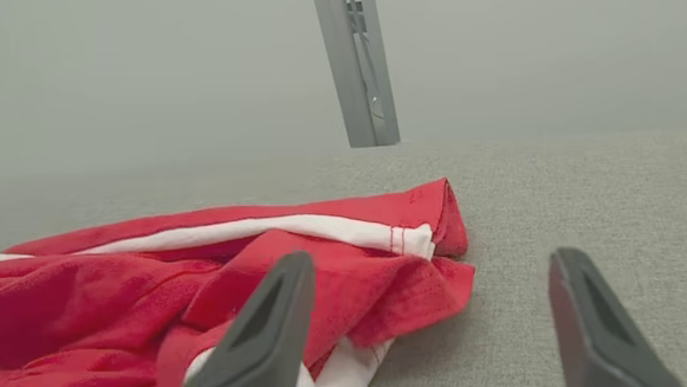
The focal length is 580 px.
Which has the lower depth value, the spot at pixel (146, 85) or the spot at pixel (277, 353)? the spot at pixel (277, 353)
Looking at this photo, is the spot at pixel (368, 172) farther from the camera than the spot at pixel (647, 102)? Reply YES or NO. NO
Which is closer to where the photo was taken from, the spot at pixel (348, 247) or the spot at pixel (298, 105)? the spot at pixel (348, 247)
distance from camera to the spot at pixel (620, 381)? around 74 mm
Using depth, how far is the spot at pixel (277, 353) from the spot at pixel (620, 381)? around 48 mm
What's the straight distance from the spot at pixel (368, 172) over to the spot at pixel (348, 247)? around 214 mm
